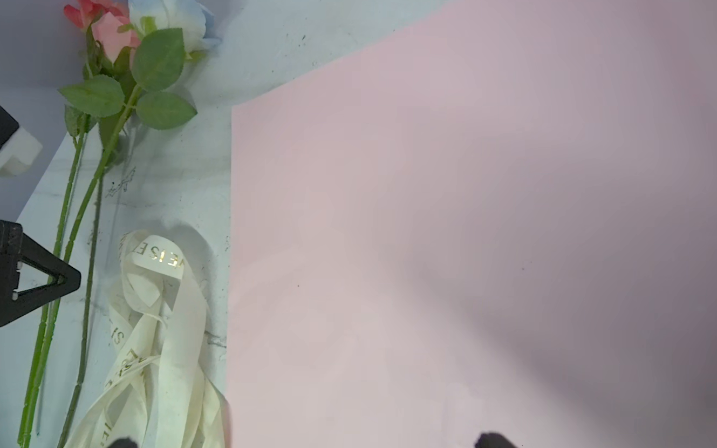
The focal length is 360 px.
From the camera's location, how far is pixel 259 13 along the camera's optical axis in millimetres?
334

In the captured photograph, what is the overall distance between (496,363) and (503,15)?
0.18 meters

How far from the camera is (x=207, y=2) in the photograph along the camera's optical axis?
1.233 feet

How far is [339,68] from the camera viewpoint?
27.3 centimetres

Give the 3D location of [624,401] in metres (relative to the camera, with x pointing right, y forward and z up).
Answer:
(0.103, 0.158, -0.066)

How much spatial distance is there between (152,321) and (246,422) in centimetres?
10.7

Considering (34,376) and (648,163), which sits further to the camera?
(34,376)

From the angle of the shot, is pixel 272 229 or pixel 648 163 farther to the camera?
pixel 272 229

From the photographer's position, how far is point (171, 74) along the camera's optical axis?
1.083ft

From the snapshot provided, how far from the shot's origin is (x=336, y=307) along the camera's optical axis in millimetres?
214

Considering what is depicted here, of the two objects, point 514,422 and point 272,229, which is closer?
point 514,422

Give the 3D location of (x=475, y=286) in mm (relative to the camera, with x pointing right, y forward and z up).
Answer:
(57, 192, -30)

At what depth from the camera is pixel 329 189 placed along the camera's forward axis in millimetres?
243

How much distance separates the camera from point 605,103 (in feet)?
0.65

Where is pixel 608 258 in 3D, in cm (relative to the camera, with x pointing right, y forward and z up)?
(10.7, 17.6, -1.5)

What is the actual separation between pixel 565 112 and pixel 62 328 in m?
0.43

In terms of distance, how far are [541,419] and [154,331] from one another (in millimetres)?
250

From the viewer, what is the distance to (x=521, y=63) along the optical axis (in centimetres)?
22.1

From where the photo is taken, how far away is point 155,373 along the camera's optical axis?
23.5 centimetres

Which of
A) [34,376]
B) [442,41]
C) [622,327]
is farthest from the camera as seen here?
[34,376]

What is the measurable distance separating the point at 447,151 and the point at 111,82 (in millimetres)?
330

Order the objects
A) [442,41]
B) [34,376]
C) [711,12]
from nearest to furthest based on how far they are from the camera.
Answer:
[711,12] < [442,41] < [34,376]

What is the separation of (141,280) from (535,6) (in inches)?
12.17
